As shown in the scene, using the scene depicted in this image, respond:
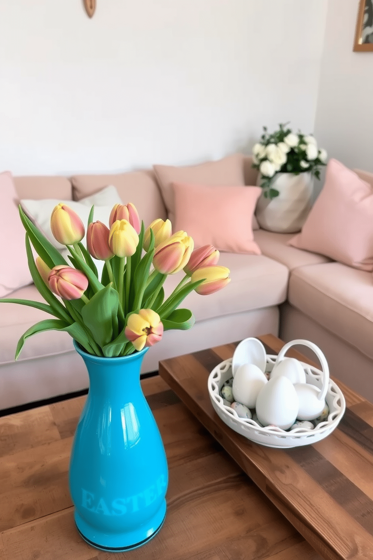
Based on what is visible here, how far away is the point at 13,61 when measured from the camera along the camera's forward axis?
6.99 ft

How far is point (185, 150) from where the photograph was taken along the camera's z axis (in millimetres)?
2662

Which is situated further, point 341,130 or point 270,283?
point 341,130

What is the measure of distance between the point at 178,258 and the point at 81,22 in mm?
1979

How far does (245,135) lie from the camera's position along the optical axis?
2.80m

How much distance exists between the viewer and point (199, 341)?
2.00m

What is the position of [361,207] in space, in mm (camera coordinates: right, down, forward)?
(744, -309, 2012)

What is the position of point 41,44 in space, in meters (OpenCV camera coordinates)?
(-0.66, -1.07, 2.16)

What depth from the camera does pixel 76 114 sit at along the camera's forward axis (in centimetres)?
234

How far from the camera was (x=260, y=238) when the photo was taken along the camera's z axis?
2439mm

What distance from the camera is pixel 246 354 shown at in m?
1.20

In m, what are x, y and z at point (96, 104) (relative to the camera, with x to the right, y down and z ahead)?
(-0.45, -0.87, 2.36)

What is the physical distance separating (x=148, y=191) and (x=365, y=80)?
53.0 inches

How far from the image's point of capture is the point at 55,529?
911mm

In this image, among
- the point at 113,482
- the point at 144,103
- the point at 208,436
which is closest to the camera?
the point at 113,482

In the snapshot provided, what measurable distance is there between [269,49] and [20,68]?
4.49ft

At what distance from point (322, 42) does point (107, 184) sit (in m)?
1.61

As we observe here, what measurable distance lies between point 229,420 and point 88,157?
1795 mm

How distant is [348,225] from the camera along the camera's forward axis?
203 centimetres

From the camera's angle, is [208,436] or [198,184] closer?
[208,436]

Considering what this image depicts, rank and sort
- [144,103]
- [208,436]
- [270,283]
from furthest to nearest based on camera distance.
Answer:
1. [144,103]
2. [270,283]
3. [208,436]

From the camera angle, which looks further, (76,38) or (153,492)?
(76,38)

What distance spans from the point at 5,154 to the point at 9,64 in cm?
39
